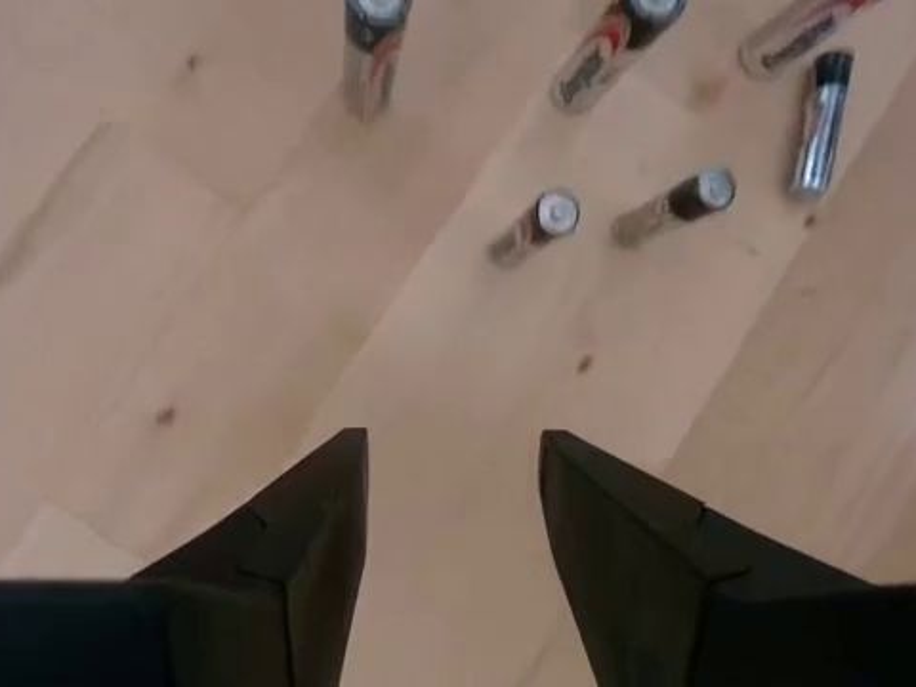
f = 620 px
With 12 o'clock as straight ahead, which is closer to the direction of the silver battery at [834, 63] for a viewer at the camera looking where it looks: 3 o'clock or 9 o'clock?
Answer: 3 o'clock.
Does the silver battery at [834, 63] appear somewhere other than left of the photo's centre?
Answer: Yes.
